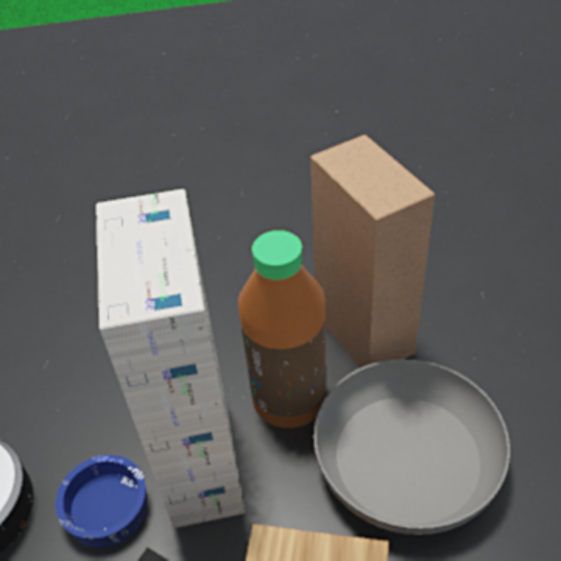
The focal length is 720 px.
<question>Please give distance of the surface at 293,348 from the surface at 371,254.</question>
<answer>80 mm</answer>
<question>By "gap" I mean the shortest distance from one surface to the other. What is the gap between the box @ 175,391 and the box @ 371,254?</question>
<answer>106 mm</answer>
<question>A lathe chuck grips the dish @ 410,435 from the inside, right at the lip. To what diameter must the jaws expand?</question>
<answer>129 mm</answer>
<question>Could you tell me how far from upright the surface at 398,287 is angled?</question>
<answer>0°</answer>
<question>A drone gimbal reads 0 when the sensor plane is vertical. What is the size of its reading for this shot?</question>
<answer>46°</answer>
